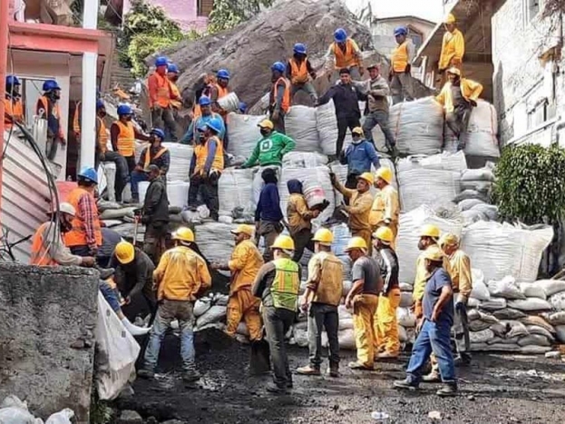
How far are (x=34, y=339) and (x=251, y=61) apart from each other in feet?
47.3

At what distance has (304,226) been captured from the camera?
8.82m

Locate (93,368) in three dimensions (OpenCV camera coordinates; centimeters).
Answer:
(-117, 97, 495)

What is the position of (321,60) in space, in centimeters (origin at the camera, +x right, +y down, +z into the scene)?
(84, -328, 1726)

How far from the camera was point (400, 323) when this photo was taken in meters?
8.41

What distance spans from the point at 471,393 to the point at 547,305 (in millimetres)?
2542

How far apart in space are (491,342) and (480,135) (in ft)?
18.1

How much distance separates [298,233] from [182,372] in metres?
2.29

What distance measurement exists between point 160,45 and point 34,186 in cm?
1710

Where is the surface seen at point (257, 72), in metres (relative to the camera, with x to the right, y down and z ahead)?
(-0.58, -3.19, 18.21)

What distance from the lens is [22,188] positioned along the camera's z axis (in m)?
7.17

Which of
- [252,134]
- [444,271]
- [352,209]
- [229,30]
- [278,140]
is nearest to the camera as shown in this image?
[444,271]

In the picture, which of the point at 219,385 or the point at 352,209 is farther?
the point at 352,209

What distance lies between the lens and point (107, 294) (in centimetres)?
658

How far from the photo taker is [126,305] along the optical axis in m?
7.60

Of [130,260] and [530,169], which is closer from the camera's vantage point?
[130,260]

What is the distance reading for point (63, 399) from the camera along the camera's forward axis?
4584mm

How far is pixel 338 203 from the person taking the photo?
10.6 meters

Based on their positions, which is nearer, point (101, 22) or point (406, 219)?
point (406, 219)

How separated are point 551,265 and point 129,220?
18.5ft

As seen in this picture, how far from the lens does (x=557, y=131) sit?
1137cm

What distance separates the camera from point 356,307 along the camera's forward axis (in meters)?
7.37

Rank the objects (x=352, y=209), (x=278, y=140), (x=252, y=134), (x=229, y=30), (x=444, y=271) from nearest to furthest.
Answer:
(x=444, y=271) → (x=352, y=209) → (x=278, y=140) → (x=252, y=134) → (x=229, y=30)
